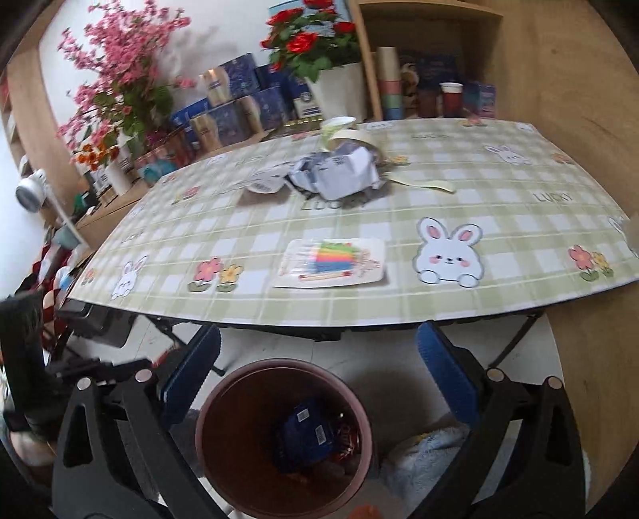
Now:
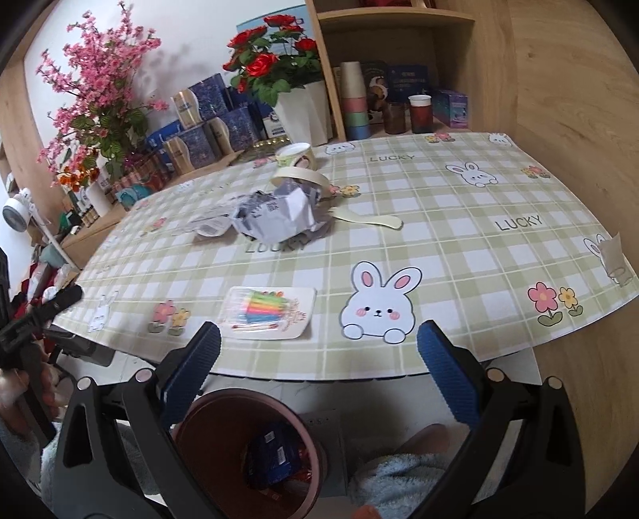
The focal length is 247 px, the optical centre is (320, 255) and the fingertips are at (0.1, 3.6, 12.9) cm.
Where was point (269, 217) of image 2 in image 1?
[335, 171]
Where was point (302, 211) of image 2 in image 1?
[367, 168]
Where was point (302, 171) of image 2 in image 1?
[360, 133]
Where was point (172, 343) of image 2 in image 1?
[223, 300]
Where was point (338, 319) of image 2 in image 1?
[413, 266]
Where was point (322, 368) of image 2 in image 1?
[404, 312]
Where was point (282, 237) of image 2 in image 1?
[347, 191]
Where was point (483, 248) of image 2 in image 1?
[527, 213]
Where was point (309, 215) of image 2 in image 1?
[373, 172]
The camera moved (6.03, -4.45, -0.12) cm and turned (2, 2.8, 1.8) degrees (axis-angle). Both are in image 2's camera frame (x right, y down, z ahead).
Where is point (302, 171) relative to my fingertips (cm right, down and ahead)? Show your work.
Same point in image 1: (360, 133)
Lens distortion: too large to triangulate
Estimated depth ≈ 31.5 cm
Right of the camera ≈ -2.4 cm
Down from the camera ≈ -11.3 cm
Offset = (right, down, depth) - fingertips = (-2.4, -11.3, 31.5) - (0.1, 3.6, 12.9) = (-2.5, -14.9, 18.6) cm
Would the fingertips close on that exact spot? no
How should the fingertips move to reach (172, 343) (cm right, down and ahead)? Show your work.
Same point in image 1: (223, 300)
Lens distortion: too large to triangulate
Estimated depth ≈ 24.1 cm
Right of the camera ≈ -17.5 cm
Down from the camera ≈ 10.4 cm
Offset = (right, down, depth) - fingertips = (-17.5, 10.4, 24.1) - (0.1, 3.6, 12.9) = (-17.6, 6.8, 11.2) cm
Would the fingertips close on that exact spot? no
